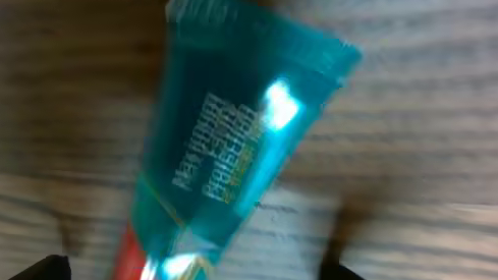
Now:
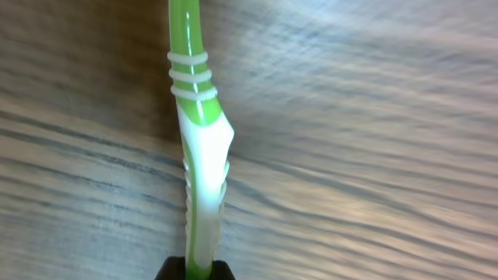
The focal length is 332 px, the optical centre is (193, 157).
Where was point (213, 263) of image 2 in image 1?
on the gripper
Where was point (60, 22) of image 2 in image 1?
out of view
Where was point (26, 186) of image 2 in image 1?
out of view
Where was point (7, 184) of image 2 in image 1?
out of view
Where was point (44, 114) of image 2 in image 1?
out of view
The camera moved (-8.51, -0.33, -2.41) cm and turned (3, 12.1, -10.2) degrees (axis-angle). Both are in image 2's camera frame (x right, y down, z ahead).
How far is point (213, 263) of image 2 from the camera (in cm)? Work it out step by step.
In image 1: it moves with the camera, so can't triangulate
Depth by eye ≈ 8.7 cm
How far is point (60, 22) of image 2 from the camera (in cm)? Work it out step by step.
In image 1: out of view, so can't triangulate
Depth by eye ≈ 8.3 cm
